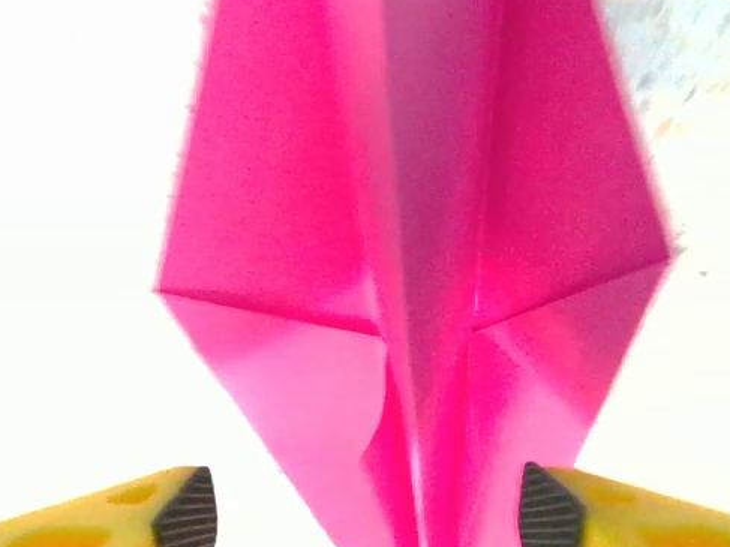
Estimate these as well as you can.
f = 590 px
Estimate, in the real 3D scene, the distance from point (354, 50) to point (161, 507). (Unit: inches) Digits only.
3.2
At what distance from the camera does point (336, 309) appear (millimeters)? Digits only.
131
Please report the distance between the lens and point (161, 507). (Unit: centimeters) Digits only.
7.4
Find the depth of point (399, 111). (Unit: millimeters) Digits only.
102
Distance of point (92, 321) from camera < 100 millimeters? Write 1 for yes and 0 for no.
0
